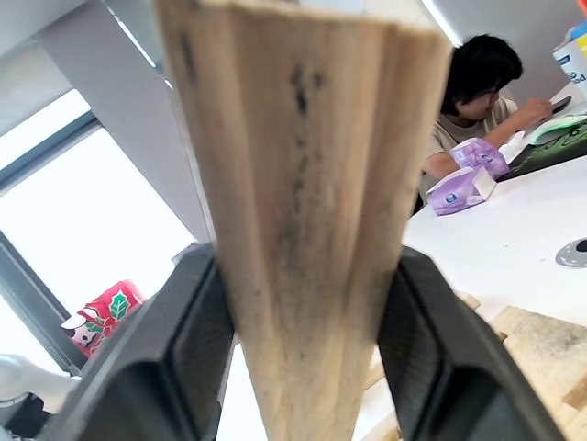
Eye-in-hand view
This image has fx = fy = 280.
The camera's distance to point (309,400) comes out to 9.1 centimeters.
Point (396,54) lies at roughly 4.9 centimeters from the camera.
From the lens, point (343,90) is about 5.0 centimeters away.
The range from the camera to point (310,399) is 9.1 centimeters.
